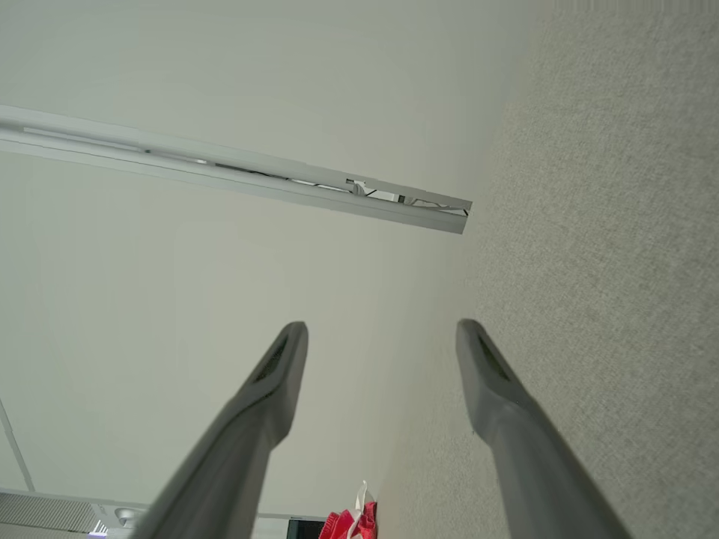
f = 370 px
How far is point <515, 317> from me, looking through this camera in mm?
251 mm
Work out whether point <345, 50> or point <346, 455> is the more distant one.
point <346, 455>
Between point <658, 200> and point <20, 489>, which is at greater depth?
point <20, 489>
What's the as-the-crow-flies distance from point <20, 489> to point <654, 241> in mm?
1557 mm
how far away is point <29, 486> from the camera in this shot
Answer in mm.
1032 mm
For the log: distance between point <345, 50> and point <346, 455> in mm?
952 mm
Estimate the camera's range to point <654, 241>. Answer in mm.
155 mm
